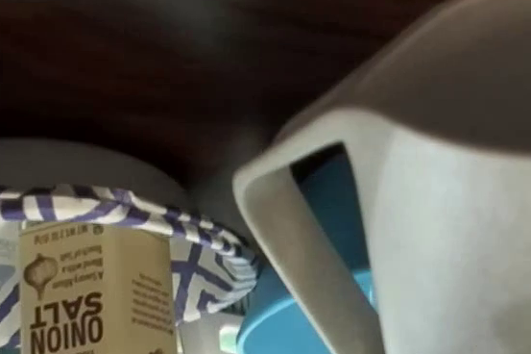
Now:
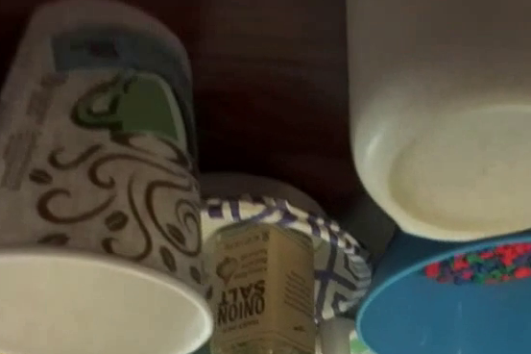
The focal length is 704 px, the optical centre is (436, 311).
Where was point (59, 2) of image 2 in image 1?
out of view
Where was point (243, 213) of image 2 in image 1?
[60, 212]
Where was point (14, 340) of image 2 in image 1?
out of view
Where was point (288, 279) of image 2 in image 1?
[136, 286]
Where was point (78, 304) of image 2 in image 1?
out of view
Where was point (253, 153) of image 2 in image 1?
[69, 110]
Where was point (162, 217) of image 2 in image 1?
out of view
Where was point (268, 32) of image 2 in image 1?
out of view
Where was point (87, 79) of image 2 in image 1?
out of view
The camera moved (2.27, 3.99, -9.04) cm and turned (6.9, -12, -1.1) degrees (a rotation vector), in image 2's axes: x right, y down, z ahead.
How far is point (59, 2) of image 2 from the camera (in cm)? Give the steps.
In image 1: out of view, so can't triangulate
Estimated depth ≈ 26.1 cm
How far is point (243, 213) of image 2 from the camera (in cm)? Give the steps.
In image 1: (60, 212)
Lens distortion: small
Without the rotation = (60, 212) rotated by (-6.9, 12, 1.1) degrees = (236, 297)
Shift in y = 297 − 213 = 84 px
Pixels from centre = 297 − 311 = -14 px
Depth = (focal length × move down − pixels from centre × move ahead) / shift = (704 × 3.99 − (-14) × (-9.04)) / 84 = (2808.96 − 126.56) / 84 = 2682.4 / 84 = 31.9 cm
